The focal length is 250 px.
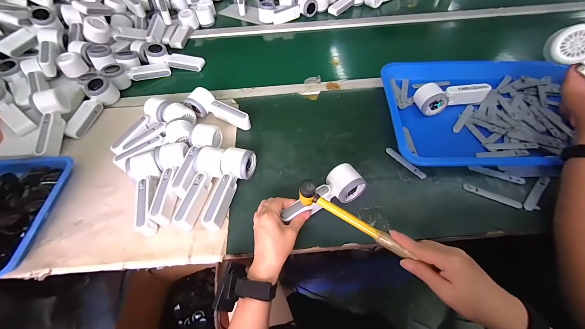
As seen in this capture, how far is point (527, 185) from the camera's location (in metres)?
0.475

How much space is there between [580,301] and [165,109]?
2.674 feet

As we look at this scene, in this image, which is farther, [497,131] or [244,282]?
[497,131]

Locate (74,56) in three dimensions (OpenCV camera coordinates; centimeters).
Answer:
(-59.6, -29.5, 68.0)

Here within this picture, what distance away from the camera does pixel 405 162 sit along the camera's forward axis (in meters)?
0.514

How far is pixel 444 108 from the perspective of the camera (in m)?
0.588

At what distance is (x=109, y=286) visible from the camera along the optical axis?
0.610 m

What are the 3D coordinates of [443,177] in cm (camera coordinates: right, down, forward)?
(30.0, 2.6, 49.4)

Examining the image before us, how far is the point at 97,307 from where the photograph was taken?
22.52 inches

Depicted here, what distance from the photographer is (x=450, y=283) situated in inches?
11.71

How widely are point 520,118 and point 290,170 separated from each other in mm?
531

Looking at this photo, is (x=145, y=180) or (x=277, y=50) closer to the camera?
(x=145, y=180)

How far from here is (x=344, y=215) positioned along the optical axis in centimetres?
37.4

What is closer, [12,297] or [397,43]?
[12,297]

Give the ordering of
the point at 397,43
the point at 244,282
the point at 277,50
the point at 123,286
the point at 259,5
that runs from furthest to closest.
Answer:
1. the point at 397,43
2. the point at 277,50
3. the point at 259,5
4. the point at 123,286
5. the point at 244,282

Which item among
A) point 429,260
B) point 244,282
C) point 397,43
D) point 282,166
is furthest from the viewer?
point 397,43

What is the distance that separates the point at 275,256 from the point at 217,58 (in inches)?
32.88

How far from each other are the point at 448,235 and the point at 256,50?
872mm

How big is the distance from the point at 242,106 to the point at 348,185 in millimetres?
361

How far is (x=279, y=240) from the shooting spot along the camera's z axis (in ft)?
1.243

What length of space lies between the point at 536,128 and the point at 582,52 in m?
0.198

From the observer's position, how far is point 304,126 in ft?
1.928

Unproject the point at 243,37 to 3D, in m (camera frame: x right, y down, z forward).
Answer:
(-0.183, -0.476, 0.933)
